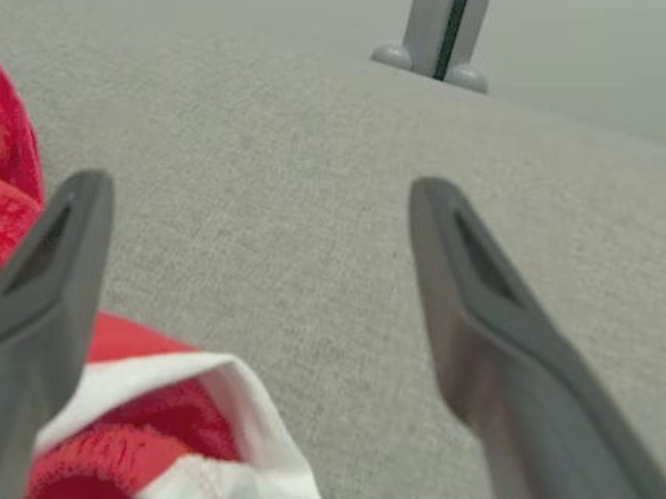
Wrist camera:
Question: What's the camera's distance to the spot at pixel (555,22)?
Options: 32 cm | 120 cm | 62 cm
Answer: 62 cm

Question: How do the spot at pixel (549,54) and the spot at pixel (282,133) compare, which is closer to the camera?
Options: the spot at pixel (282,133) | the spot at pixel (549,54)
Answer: the spot at pixel (282,133)

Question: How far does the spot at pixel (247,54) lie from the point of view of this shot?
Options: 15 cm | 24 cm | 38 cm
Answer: 38 cm

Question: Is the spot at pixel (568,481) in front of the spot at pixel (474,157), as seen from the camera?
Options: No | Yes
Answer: Yes

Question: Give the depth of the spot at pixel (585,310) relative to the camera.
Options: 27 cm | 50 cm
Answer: 27 cm

